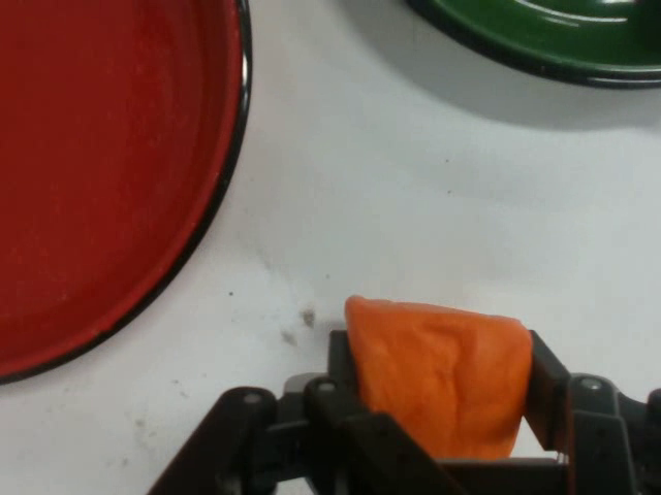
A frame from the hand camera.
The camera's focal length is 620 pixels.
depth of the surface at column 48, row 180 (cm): 25.0
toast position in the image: Not found
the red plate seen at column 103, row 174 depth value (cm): 24.8
